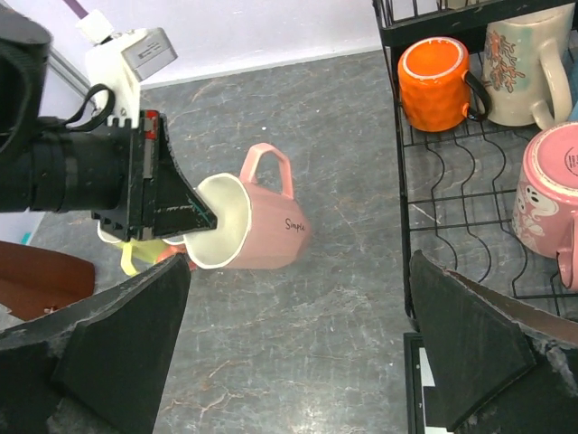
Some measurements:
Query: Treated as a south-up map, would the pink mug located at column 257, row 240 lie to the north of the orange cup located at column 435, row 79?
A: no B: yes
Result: B
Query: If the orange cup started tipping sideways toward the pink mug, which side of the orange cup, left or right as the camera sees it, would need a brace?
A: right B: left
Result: B
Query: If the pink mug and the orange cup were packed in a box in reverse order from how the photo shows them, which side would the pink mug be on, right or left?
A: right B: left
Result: A
